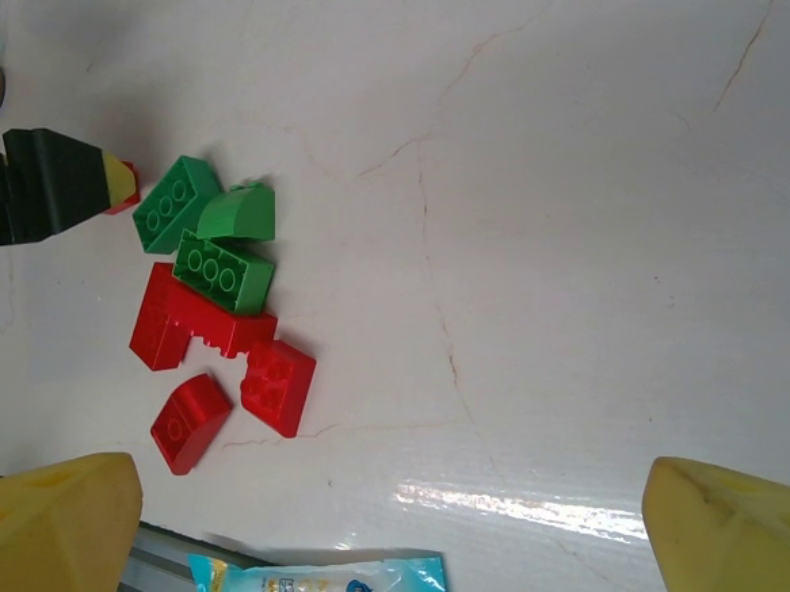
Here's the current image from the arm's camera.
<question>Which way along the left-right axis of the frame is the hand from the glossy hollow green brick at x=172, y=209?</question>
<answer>Right.</answer>
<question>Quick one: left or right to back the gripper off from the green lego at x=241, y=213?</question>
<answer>Right.</answer>
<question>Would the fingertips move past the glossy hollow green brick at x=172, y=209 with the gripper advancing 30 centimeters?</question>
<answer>Yes.</answer>
